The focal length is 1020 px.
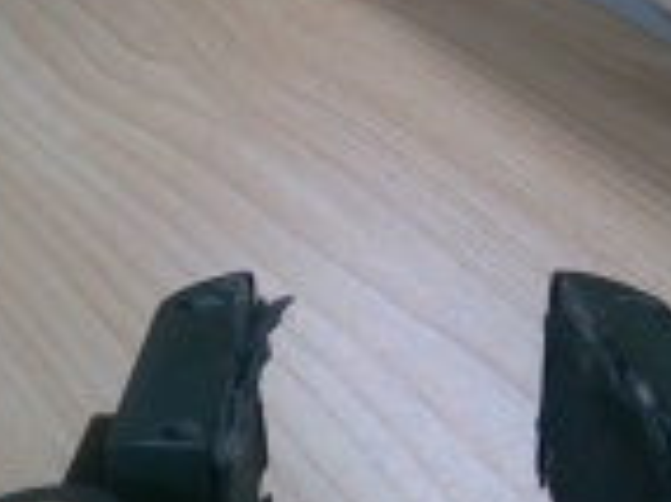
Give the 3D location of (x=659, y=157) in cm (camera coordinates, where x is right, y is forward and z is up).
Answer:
(7.0, 22.2, 2.0)

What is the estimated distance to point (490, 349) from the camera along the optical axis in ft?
0.665

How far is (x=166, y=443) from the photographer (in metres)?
0.074

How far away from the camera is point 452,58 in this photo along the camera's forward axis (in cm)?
25.0

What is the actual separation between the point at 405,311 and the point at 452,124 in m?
0.051

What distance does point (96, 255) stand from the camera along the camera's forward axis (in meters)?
0.236

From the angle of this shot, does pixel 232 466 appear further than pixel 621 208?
No

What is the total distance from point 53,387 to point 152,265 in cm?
3.5

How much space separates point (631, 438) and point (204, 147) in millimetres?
183

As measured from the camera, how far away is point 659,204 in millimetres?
215

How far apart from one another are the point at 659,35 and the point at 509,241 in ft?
0.216

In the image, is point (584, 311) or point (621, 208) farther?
point (621, 208)

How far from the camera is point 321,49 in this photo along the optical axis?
0.261 meters

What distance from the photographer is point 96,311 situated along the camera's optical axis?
227 millimetres

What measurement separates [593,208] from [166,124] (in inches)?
4.21

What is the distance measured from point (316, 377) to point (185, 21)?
0.119 m

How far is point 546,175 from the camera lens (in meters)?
0.224

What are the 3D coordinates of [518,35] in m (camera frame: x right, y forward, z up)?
(0.044, 0.251, 0.052)

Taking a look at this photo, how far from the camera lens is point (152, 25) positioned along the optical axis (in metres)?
0.279

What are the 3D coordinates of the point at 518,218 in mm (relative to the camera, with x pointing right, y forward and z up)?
(39, 219, 7)
